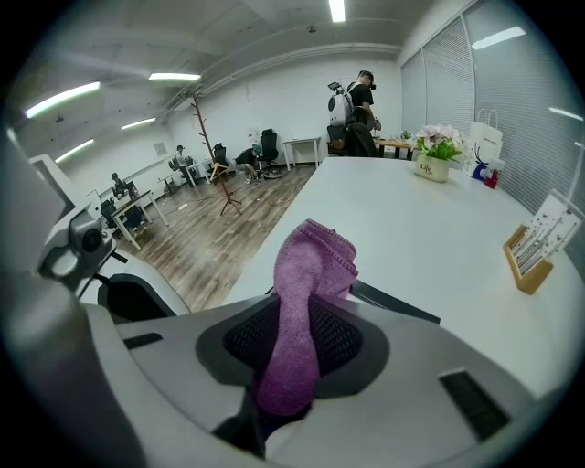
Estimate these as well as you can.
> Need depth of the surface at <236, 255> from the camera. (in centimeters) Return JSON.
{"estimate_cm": 134.5}
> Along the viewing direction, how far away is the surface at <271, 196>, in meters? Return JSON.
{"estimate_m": 2.405}
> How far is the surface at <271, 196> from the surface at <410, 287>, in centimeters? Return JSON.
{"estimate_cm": 245.0}
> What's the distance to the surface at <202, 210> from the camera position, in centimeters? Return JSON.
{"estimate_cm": 241.0}
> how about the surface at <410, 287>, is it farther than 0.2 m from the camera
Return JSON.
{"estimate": false}
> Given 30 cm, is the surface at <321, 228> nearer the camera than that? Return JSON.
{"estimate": true}
